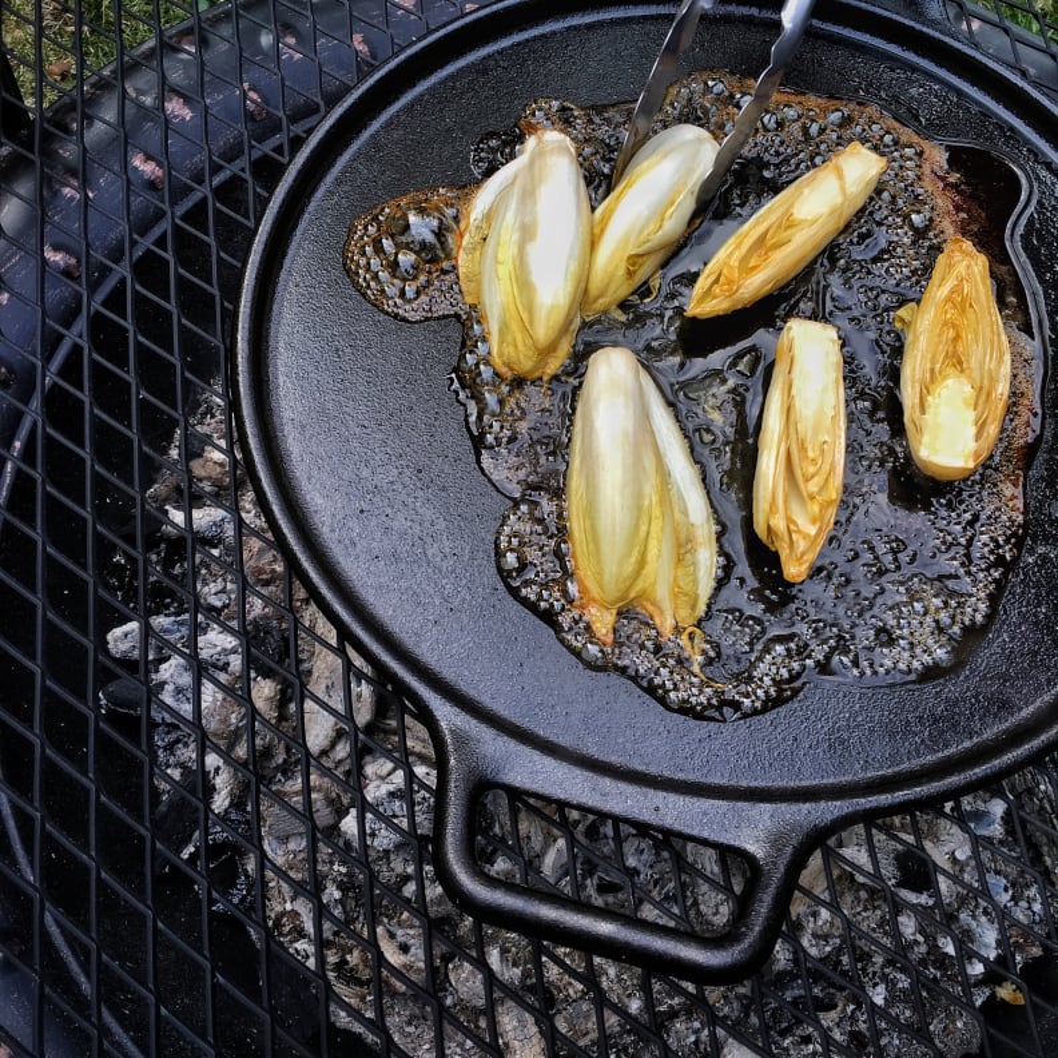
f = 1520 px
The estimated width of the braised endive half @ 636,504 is 6 cm.
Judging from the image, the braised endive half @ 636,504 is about 12 cm long.
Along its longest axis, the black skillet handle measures 14 cm.
